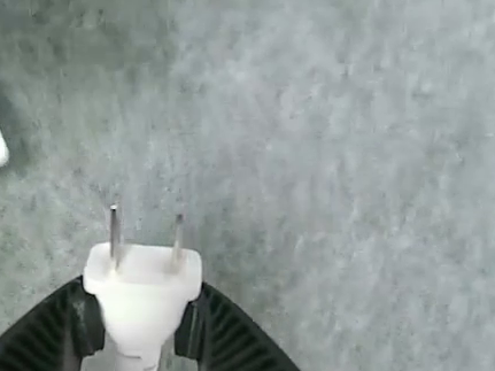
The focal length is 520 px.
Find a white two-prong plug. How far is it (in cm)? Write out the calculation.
Pixel: (140, 281)
Opposite edges: (82, 277), (179, 322)
Size in pixels = √((179 − 82)² + (322 − 277)²) = 107 px
Actual size ≈ 2.3 cm
Distance from the camera = focal length × actual size / size in pixels = 520 × 2.3 / 107 = 11.2 cm
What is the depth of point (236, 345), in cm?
10.4
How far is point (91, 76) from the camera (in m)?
0.19
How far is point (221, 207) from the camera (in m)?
0.22
